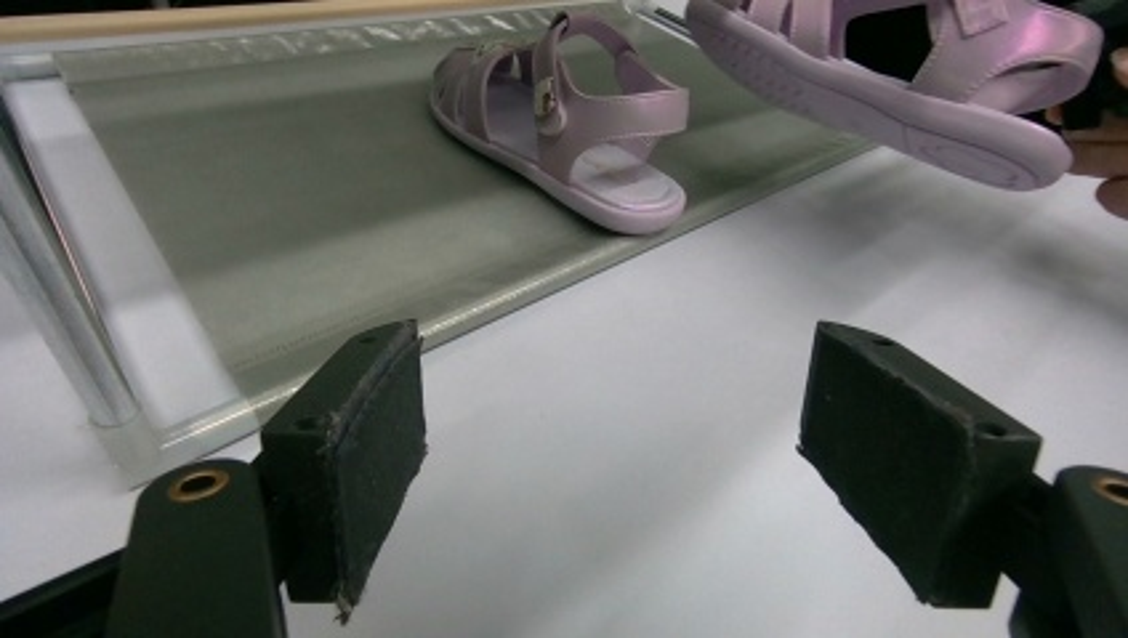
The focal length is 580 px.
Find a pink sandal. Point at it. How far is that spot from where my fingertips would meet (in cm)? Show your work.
Where the fingertips would meet: at (613, 357), depth ≈ 11.4 cm
Pink sandal: at (573, 139), depth ≈ 24.9 cm
Ahead = object depth - fingertip depth = 24.9 - 11.4 = 13.5 cm
Right of the fingertips ≈ -0.6 cm
Down from the fingertips ≈ -8.5 cm
Total distance = √(ahead² + right² + down²) = √(13.5² + (-0.6)² + (-8.5)²) = 16.0 cm
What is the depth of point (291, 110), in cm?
30.5
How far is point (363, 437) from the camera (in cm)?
7.5
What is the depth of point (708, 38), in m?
0.28
